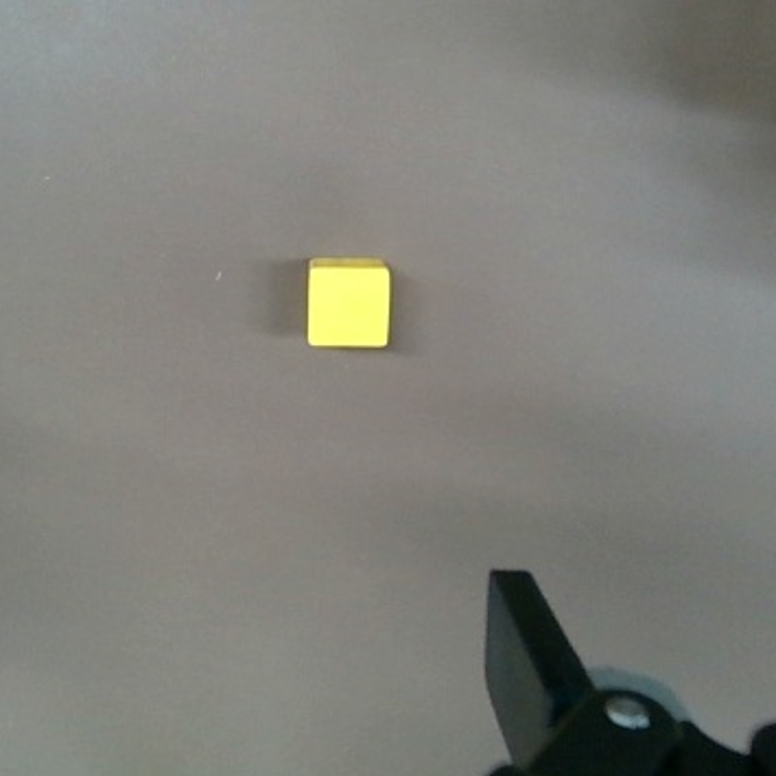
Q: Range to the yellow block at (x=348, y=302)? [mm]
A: about 519 mm
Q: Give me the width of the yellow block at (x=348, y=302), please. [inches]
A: about 2 in
